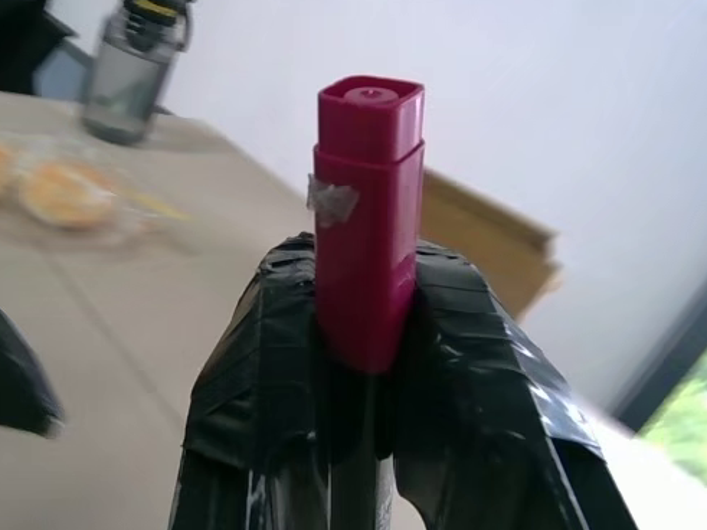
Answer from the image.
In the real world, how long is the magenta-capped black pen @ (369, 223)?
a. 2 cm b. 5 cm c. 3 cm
c
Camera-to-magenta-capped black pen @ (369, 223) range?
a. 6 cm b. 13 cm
a
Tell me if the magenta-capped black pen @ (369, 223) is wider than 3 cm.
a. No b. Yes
a
